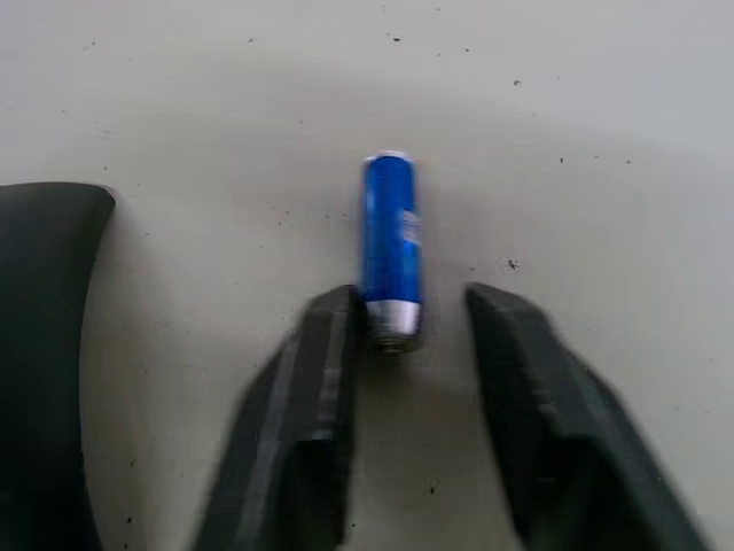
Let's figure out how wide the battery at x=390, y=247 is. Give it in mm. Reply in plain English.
Measured across, the battery at x=390, y=247 comes to 13 millimetres.
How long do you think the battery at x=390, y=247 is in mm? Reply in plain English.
The span of the battery at x=390, y=247 along its longest direction is 48 millimetres.
